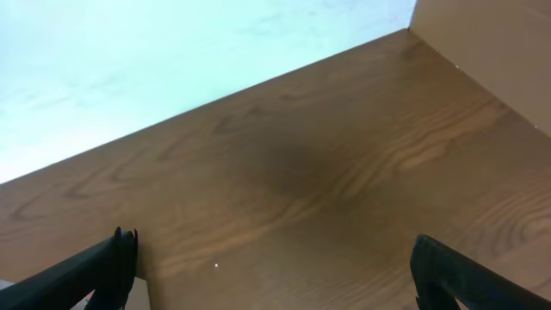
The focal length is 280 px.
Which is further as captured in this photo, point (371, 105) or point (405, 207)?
point (371, 105)

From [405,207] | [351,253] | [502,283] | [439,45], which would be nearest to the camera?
[502,283]

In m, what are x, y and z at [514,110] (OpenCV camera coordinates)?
(0.479, -0.086, 0.548)

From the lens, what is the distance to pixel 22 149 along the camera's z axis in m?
0.58

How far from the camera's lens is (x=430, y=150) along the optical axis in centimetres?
52.4

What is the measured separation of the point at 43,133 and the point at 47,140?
0.02 metres

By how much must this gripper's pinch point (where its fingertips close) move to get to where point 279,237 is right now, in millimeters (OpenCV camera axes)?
(11, 106, 376)

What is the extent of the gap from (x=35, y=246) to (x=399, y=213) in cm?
66.4

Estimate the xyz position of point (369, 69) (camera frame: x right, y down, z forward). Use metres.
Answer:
(0.231, -0.202, 0.665)

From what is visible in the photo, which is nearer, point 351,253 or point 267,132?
point 351,253

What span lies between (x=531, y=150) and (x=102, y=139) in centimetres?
86.6

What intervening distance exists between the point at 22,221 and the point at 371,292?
665 millimetres

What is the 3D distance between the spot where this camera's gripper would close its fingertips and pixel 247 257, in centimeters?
39.1

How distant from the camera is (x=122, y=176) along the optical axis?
0.58 metres

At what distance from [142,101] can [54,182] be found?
10.16 inches

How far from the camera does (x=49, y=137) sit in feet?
1.91

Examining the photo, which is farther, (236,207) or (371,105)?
(371,105)

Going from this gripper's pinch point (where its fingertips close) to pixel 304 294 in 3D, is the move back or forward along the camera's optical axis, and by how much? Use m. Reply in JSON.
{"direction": "forward", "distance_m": 0.323}

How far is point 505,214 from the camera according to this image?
442 millimetres

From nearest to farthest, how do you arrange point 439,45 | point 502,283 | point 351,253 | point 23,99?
point 502,283, point 351,253, point 23,99, point 439,45

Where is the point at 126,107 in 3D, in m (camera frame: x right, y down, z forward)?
(-0.318, -0.101, 0.602)

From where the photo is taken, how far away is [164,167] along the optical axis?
583 millimetres

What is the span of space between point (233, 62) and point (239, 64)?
16mm

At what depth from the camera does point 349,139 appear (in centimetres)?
56.0

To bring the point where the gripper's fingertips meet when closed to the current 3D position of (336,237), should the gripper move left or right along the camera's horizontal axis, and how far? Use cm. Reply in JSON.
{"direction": "right", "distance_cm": 10.4}

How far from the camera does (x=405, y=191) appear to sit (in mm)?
486

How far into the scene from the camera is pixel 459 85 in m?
0.60
